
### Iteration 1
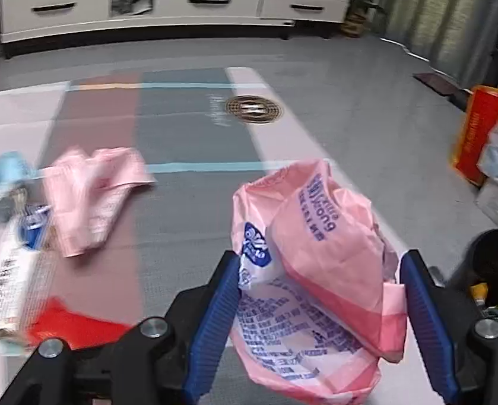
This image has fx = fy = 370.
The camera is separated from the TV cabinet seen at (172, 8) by 1674 mm.
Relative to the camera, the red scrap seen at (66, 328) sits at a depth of 215 mm.
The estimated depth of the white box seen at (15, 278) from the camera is 248 mm.
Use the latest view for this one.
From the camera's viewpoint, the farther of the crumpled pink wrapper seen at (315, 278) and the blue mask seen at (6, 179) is the blue mask.
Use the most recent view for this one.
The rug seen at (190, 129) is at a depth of 463 mm.

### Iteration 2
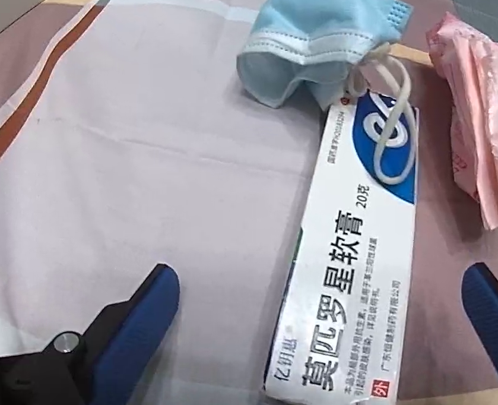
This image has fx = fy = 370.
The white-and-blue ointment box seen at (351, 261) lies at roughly 111 mm from the camera.
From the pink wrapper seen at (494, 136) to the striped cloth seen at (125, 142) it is 150 mm.
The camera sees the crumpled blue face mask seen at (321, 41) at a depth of 128 mm.
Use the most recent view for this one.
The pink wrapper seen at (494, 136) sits 113 mm from the camera.
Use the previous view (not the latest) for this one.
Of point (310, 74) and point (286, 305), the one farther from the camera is point (310, 74).

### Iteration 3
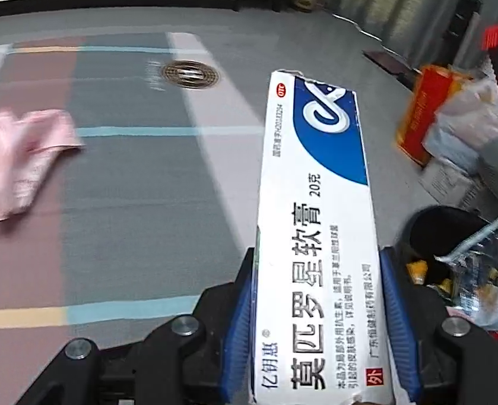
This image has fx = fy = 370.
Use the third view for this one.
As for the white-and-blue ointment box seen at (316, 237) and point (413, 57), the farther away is point (413, 57).
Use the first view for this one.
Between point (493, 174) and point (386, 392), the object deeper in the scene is point (493, 174).
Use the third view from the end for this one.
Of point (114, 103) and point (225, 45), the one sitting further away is point (225, 45).
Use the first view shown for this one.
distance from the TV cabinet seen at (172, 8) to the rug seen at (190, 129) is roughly 1545 mm
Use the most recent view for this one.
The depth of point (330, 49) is 1883 mm.
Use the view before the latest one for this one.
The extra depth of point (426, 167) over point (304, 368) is 64 mm.
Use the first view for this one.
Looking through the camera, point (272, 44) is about 1945 mm away.
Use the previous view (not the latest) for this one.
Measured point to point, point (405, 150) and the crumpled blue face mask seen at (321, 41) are 55 mm apart.
